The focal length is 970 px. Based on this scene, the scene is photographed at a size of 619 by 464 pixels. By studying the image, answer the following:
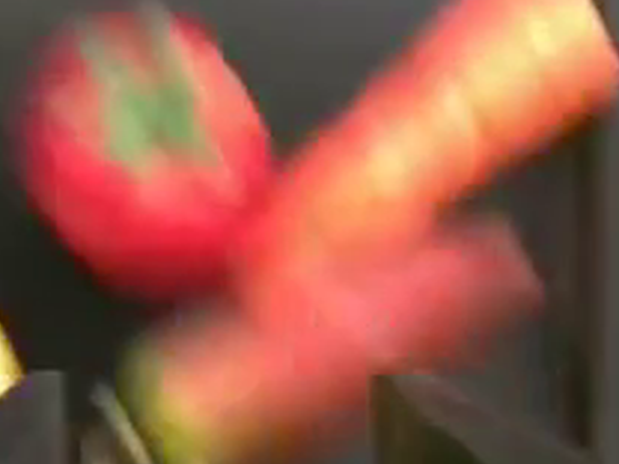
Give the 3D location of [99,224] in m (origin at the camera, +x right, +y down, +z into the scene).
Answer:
(-0.060, -0.002, 0.268)

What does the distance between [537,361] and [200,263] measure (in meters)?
0.107

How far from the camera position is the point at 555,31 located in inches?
12.57

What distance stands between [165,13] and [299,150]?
6.6 centimetres

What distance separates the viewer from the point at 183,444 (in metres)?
0.272

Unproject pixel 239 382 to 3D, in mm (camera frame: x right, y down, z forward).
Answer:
(-21, 43, 279)

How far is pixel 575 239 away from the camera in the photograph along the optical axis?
1.049 ft

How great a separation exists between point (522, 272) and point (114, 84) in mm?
139

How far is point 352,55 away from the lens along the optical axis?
334 millimetres

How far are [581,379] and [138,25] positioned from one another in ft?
0.592

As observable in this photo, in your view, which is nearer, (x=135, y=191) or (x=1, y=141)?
(x=135, y=191)

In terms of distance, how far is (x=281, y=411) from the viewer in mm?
284

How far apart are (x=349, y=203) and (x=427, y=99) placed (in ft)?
0.143

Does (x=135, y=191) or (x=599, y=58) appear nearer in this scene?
(x=135, y=191)

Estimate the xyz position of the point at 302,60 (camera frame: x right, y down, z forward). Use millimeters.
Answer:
(-4, -58, 331)

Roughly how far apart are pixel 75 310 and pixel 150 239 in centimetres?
4.4

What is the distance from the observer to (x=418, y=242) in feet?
1.015

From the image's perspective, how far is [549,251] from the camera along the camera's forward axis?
0.317m

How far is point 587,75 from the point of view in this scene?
0.326 metres

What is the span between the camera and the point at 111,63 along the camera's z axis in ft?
0.901
